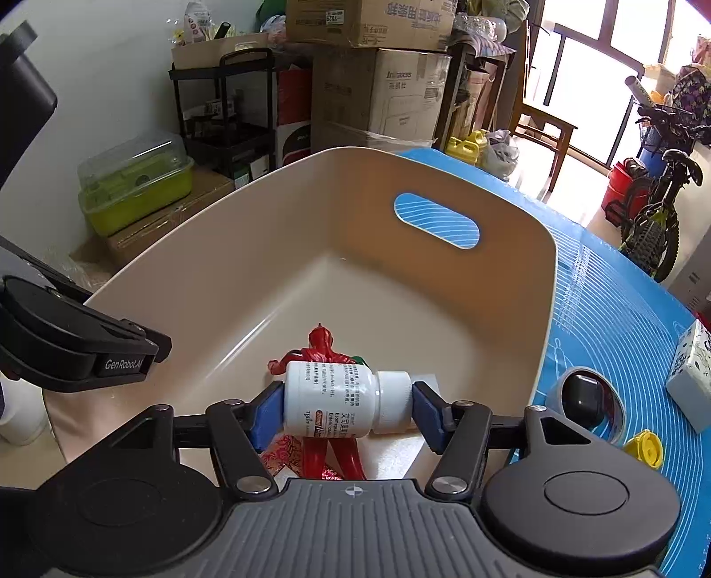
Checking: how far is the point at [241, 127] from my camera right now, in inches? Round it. I'd estimate 37 inches.
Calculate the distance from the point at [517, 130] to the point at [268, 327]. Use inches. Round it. My estimate is 79 inches.
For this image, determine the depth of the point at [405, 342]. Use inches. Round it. It's about 11 inches away.
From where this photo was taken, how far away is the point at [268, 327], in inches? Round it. I'd say 11 inches.
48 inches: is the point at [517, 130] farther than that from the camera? Yes.
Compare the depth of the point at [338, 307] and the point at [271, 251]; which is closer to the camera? It looks like the point at [271, 251] is nearer.
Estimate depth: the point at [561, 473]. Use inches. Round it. Close to 2 inches.
